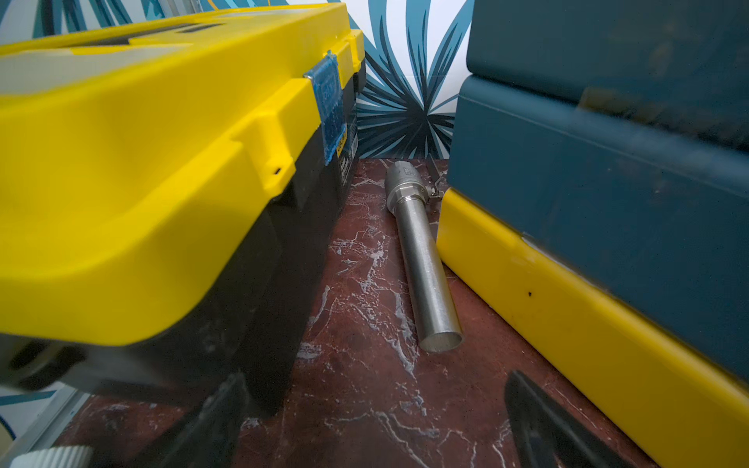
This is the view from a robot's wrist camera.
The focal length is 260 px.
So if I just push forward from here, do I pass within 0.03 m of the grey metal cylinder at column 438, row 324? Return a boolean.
false
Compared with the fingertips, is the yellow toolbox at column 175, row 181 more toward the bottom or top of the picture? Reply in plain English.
The yellow toolbox at column 175, row 181 is nearer the top of the picture than the fingertips.
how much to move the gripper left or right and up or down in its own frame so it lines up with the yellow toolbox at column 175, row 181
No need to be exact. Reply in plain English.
The in-plane displacement from the gripper axis to the yellow toolbox at column 175, row 181 amounts to 6 cm left and 7 cm up.
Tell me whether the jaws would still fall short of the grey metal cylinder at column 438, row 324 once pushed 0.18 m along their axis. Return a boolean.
false
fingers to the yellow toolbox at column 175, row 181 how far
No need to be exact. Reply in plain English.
Measured at the fingertips, my distance to the yellow toolbox at column 175, row 181 is 9 cm.
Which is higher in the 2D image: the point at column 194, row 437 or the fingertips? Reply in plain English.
The fingertips are higher in the 2D image.
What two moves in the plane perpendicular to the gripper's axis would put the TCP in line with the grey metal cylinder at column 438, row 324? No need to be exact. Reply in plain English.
Aligning the claw with the grey metal cylinder at column 438, row 324 in the gripper's frame takes 5 cm right and 5 cm down.
